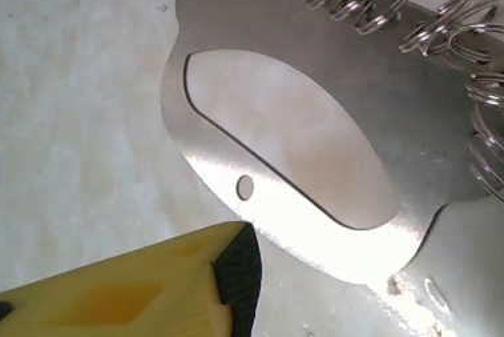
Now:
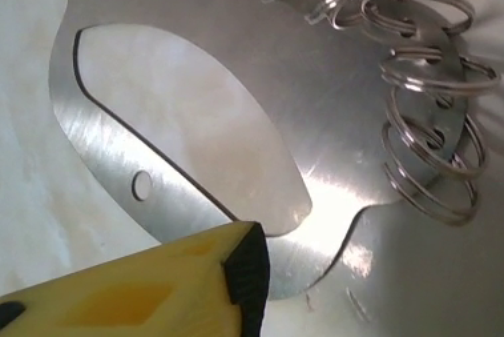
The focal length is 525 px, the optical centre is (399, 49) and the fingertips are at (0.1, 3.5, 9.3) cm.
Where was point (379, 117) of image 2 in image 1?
[463, 128]
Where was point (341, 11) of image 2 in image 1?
[431, 43]
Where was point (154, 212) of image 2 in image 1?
[257, 210]
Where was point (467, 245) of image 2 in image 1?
out of view
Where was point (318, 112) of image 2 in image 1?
[404, 125]
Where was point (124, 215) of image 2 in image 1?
[229, 212]
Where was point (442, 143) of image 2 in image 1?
out of view
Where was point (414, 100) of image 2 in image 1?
[491, 115]
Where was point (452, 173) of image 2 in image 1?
out of view
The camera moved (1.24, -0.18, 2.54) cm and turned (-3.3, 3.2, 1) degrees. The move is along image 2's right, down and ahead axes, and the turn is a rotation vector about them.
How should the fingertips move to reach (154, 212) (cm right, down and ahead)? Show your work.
Same point in image 1: (257, 210)
Lens distortion: small
Without the rotation = (257, 210) rotated by (3.3, -3.2, -1) degrees = (230, 183)
Disparity in x = 230 - 154 = 76 px
Pixels from centre = 230 - 399 = -169 px
Depth = (focal length * move right - pixels from centre * move ahead) / disparity = (525 * 1.24 - (-169) * 2.54) / 76 = (651 - (-429.26)) / 76 = 1080.26 / 76 = 14.2 cm
Right of the camera = (x - centre x) * depth / focal length = (154 - 399) * 14.2 / 525 = -6.6 cm
Down from the camera = (y - centre y) * depth / focal length = (212 - 49) * 14.2 / 525 = 4.4 cm
From the fingertips = (right, down, depth) - fingertips = (-6.6, 4.4, 14.2) - (0.1, 3.5, 9.3) = (-6.7, 0.9, 4.9) cm
Would the fingertips close on that exact spot? no
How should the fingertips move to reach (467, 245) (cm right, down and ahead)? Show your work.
Same point in image 1: out of view, so can't triangulate
Depth: about 10.2 cm
Right of the camera = (x - centre x) * depth / focal length = (467 - 399) * 10.2 / 525 = 1.3 cm
Down from the camera = (y - centre y) * depth / focal length = (245 - 49) * 10.2 / 525 = 3.8 cm
From the fingertips = (right, down, depth) - fingertips = (1.3, 3.8, 10.2) - (0.1, 3.5, 9.3) = (1.2, 0.3, 0.9) cm
Would the fingertips close on that exact spot? maybe
